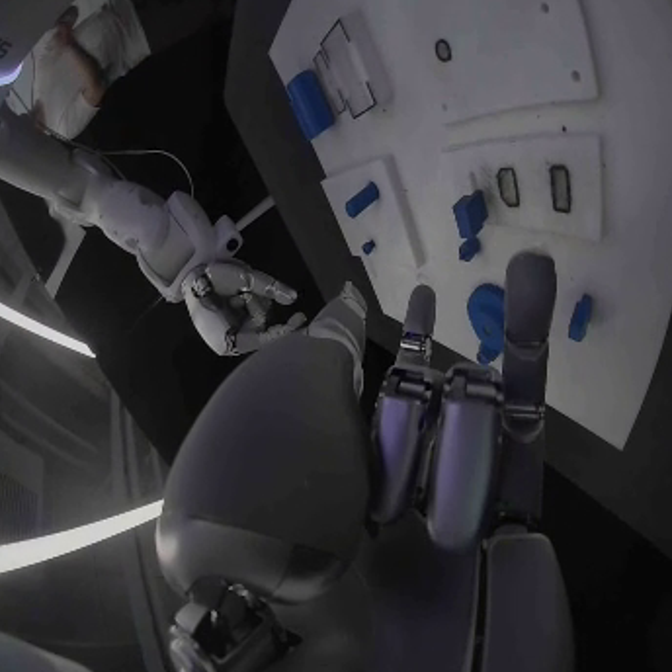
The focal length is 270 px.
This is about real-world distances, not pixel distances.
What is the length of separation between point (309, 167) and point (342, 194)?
0.348 ft

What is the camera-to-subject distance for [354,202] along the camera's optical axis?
25.4 centimetres

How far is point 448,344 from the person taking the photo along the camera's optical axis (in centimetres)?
33.6

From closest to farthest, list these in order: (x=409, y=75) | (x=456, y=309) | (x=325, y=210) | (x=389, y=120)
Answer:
(x=409, y=75), (x=389, y=120), (x=456, y=309), (x=325, y=210)

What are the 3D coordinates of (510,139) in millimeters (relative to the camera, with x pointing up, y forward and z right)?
(100, 128, 110)

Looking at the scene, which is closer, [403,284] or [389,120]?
[389,120]

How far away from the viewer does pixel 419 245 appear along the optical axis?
273 millimetres

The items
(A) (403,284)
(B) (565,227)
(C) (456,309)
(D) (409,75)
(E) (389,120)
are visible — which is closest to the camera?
(B) (565,227)

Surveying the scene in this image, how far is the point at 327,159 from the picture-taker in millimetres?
320

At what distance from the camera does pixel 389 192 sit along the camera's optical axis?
0.813 ft

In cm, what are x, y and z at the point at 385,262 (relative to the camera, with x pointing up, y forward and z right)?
(7.5, 33.1, 6.3)

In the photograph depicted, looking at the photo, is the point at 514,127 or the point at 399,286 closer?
the point at 514,127

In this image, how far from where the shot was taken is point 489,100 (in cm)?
12.0

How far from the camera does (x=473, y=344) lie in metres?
0.29

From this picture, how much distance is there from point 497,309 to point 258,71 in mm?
416

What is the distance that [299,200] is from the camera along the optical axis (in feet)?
1.58

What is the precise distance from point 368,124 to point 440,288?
16.2 cm

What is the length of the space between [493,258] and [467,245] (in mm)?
25

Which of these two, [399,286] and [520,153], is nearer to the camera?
[520,153]

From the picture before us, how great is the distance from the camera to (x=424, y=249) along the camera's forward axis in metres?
0.27

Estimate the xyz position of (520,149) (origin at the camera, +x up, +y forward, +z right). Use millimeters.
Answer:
(92, 122, 112)

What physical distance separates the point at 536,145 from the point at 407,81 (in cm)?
10.7

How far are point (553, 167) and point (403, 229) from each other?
0.17 meters
